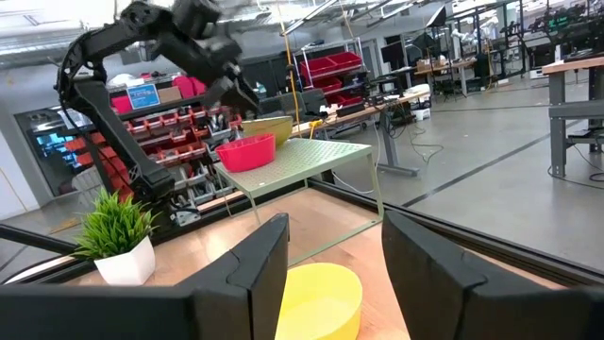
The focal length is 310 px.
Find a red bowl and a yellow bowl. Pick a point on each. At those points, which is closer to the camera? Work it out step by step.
Red bowl: pixel (246, 154), depth ≈ 54.8 cm
Yellow bowl: pixel (276, 126), depth ≈ 66.4 cm
Depths: 54.8 < 66.4
Closer to the camera: red bowl
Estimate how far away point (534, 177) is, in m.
2.176
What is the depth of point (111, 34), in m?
0.560
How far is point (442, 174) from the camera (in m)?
2.606
